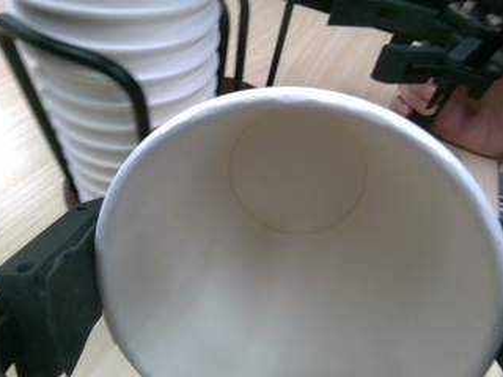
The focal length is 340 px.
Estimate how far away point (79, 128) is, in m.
0.156
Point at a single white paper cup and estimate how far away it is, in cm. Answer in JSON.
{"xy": [296, 259], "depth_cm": 10.9}
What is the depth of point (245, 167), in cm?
11.3
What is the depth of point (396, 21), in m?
0.269
